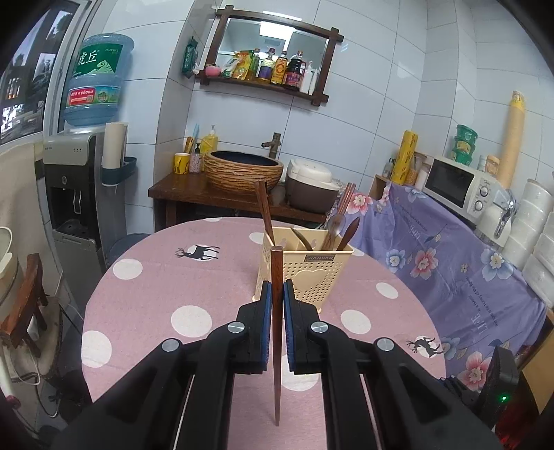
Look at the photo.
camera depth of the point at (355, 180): 136 cm.
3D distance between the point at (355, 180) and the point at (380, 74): 80 cm.
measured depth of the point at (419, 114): 109 cm.
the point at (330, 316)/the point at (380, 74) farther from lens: The point at (380, 74).
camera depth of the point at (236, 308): 37 cm.
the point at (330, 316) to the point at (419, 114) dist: 153 cm.
